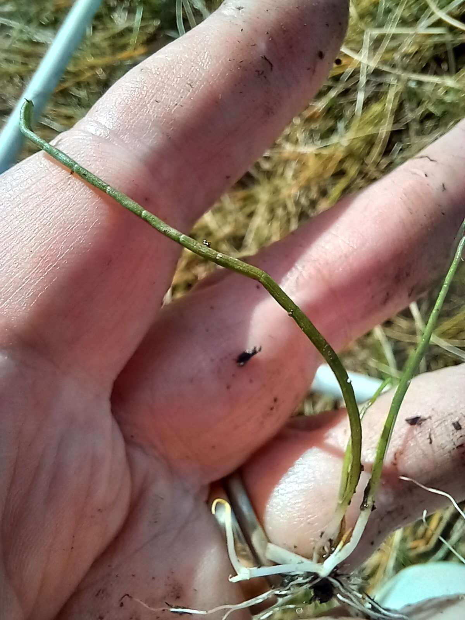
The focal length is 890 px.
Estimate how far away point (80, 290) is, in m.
0.190
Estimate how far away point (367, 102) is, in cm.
30.5
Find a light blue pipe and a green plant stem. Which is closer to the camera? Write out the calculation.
Light blue pipe: pixel (334, 389), depth ~ 26.6 cm
Green plant stem: pixel (237, 268), depth ~ 17.2 cm
Comparison: 17.2 < 26.6
Answer: green plant stem
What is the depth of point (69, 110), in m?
0.324
